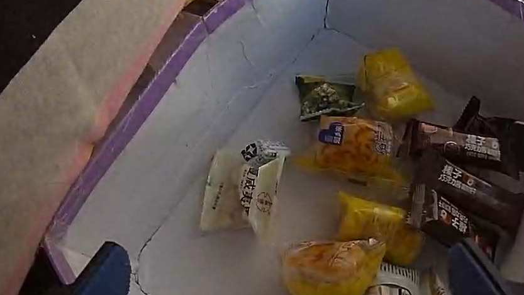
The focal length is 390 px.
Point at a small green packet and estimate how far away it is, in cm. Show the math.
Pixel: (326, 98)
Edge pixels: (298, 99), (357, 92)
Span in the image = √((357 − 298)² + (99 − 92)²) = 59 px
Actual span ≈ 5.0 cm
Depth = focal length × actual span ÷ span in the image = 390 × 5.0 ÷ 59 = 33.1 cm
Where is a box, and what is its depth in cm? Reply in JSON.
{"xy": [228, 50], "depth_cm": 24.9}
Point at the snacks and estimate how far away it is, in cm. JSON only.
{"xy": [354, 219], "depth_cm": 24.4}
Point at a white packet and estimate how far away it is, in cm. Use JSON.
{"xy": [238, 195], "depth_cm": 27.1}
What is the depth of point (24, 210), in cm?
11.9
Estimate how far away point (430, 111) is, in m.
0.315
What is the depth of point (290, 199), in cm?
28.2
